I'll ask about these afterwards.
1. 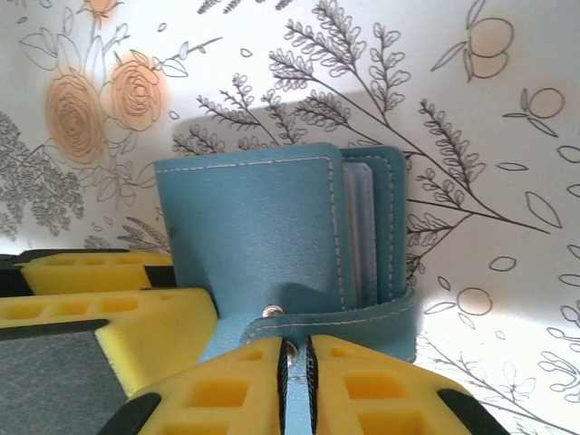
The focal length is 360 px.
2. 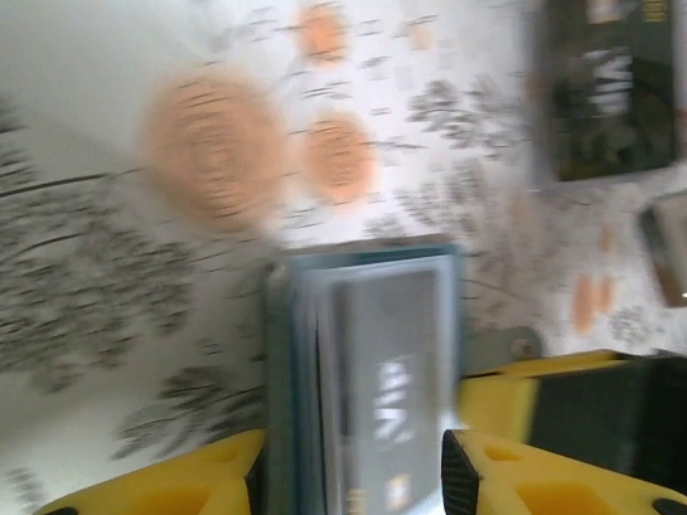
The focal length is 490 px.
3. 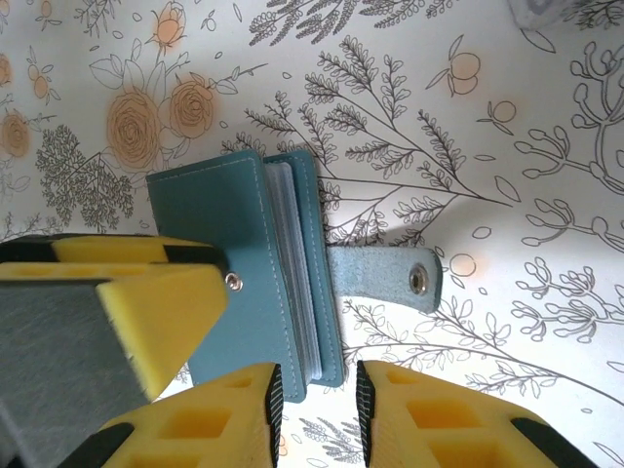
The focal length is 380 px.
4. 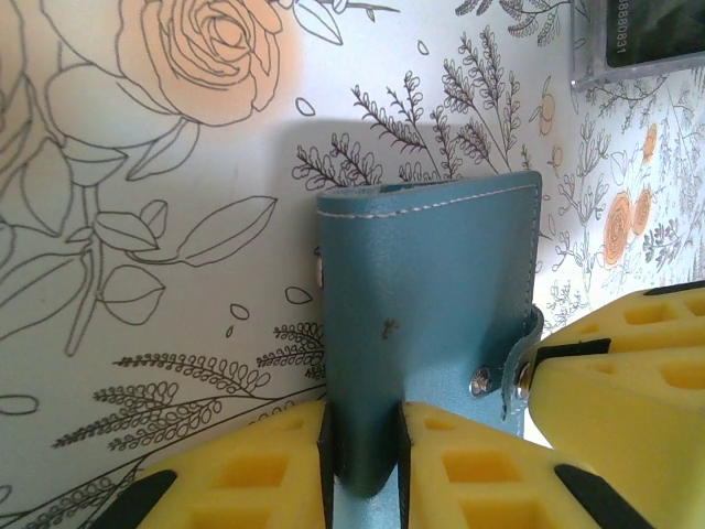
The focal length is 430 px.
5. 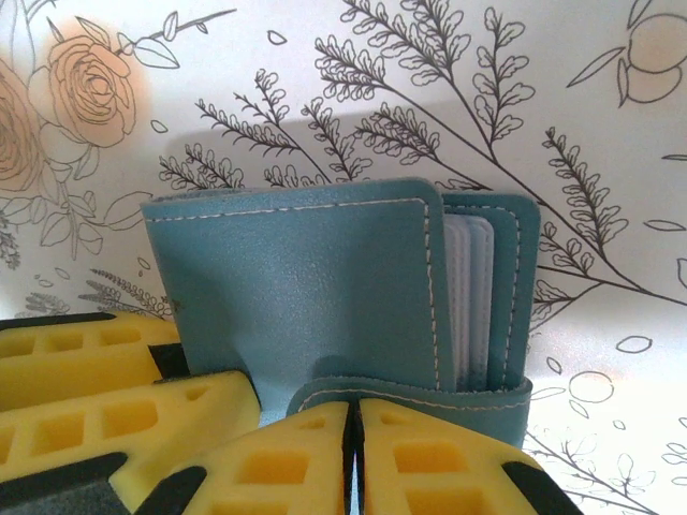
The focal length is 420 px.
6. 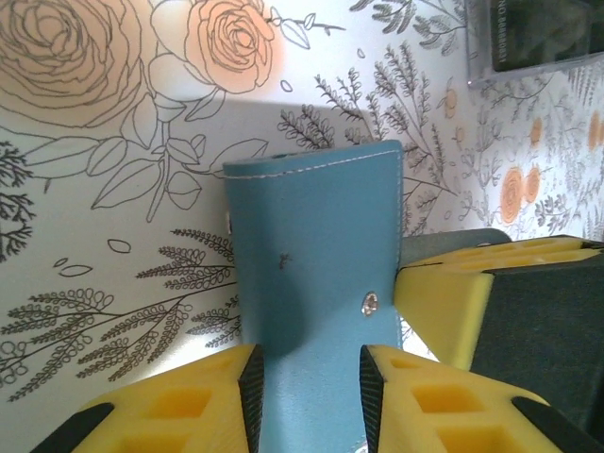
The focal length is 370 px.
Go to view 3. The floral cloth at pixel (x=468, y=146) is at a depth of 13 cm.
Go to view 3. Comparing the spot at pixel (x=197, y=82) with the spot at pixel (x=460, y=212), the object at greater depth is the spot at pixel (x=197, y=82).
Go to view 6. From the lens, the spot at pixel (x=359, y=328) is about 12 cm away.
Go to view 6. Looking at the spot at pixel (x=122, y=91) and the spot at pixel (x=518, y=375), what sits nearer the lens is the spot at pixel (x=122, y=91).
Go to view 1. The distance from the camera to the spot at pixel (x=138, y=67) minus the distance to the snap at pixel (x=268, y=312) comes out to 2 cm.
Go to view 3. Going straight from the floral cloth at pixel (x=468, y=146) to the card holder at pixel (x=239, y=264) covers 10 cm.
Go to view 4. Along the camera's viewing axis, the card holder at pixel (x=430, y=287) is 9 cm out.
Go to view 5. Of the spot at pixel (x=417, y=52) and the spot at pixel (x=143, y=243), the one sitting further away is the spot at pixel (x=143, y=243).
